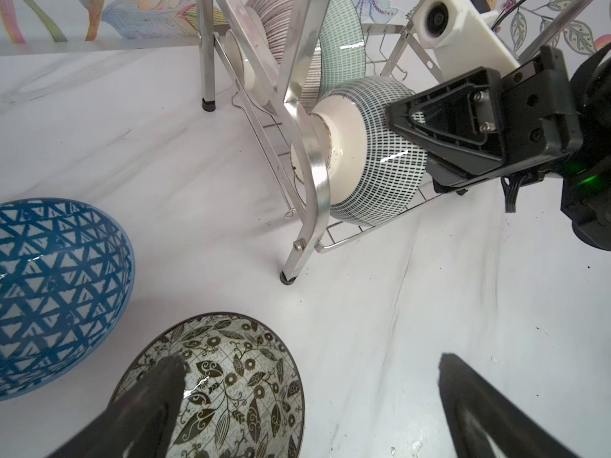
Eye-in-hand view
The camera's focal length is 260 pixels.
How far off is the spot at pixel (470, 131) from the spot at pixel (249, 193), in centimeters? 21.8
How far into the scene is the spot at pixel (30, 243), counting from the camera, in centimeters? 20.4
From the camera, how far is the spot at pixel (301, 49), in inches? 5.2
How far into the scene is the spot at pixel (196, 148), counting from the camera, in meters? 0.306
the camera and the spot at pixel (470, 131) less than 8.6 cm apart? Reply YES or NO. NO
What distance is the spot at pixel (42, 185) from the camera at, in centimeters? 24.7
